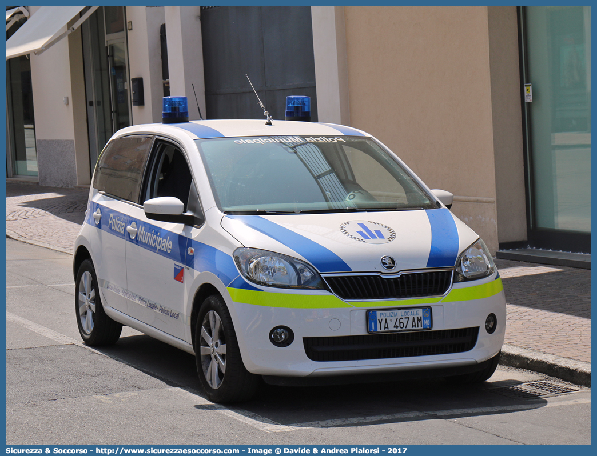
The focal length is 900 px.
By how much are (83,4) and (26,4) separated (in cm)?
541

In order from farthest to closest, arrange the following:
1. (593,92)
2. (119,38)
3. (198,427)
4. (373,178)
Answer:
(119,38) → (593,92) → (373,178) → (198,427)

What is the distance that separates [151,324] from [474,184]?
18.9 feet

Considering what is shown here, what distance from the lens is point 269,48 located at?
15117 millimetres

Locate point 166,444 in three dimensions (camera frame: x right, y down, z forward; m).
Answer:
(-0.66, 1.09, 4.52)

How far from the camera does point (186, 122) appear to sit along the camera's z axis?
22.5 feet

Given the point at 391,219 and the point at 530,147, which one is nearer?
the point at 391,219

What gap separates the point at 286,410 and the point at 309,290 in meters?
0.76

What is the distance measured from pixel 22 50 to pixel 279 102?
684cm

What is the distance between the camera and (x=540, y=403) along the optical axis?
5.35 meters

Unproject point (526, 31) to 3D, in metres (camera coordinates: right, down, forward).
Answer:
(2.68, -2.31, 10.58)

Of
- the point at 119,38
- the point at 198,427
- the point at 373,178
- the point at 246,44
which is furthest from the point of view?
the point at 119,38

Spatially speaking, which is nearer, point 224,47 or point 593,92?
point 593,92

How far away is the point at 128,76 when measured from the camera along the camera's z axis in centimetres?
1933

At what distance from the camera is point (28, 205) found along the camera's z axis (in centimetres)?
1850

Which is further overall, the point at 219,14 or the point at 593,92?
the point at 219,14

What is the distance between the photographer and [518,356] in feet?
20.5

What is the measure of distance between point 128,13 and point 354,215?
1437 centimetres

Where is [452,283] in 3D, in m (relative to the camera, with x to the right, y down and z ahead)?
(0.89, 0.32, 5.18)

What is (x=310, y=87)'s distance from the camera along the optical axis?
562 inches

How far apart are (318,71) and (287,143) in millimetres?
7488

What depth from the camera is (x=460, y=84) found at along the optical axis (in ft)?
35.9

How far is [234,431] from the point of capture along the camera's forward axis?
473 cm
